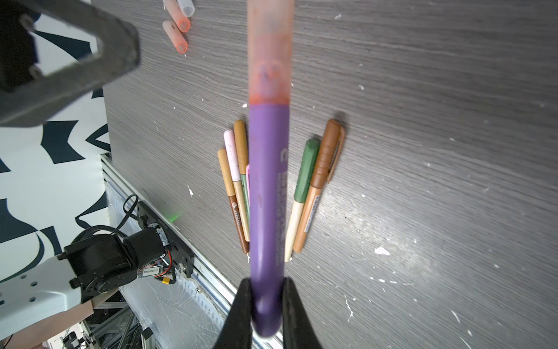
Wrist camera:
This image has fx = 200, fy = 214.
farther from viewpoint point (188, 116) vs point (378, 249)	point (188, 116)
farther from viewpoint point (409, 150) vs point (155, 314)	point (155, 314)
farther from viewpoint point (263, 114) vs point (344, 276)	point (344, 276)
distance camera to point (66, 238)	56 cm
Euclidean distance point (155, 314) to point (188, 116)	61 cm
3D dist point (409, 150) to point (378, 249)	9 cm
